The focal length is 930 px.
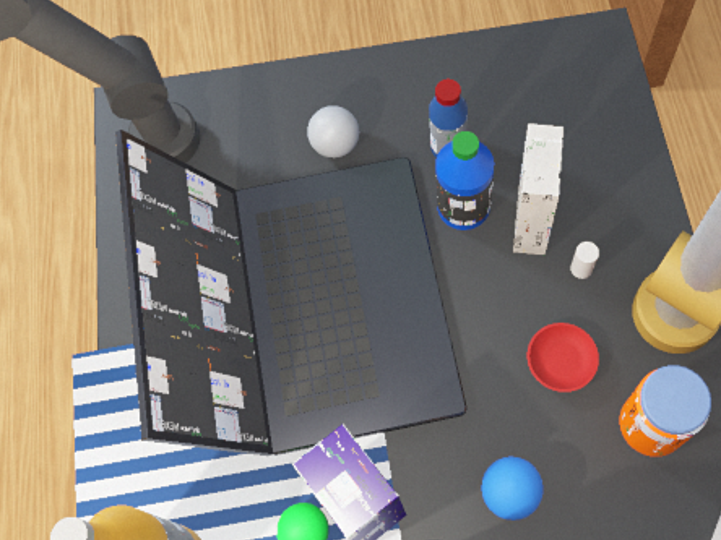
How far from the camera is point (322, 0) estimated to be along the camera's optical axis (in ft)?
6.853

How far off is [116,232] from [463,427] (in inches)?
19.97

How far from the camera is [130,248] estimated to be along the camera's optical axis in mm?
970

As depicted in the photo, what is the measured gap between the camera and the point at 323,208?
3.860ft

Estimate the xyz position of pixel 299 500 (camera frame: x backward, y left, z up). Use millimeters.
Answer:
(-1064, 68, -260)

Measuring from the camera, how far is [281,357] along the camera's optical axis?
3.647 ft

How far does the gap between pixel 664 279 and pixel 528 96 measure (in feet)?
1.199

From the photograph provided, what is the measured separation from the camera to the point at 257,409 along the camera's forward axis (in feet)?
3.523

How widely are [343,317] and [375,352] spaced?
60 millimetres

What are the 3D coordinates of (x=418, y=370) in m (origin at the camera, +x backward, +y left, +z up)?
(-1.091, -0.068, -0.118)

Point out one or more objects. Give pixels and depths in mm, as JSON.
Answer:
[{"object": "ball", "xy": [333, 132], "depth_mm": 1160}, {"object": "box", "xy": [538, 188], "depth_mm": 987}, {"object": "bottle", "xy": [465, 182], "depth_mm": 1050}]

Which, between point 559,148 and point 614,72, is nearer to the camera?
point 559,148

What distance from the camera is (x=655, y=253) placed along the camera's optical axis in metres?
1.129

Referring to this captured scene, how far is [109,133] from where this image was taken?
1262 millimetres

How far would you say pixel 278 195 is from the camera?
46.86 inches

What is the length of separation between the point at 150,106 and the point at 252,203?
17.7 cm
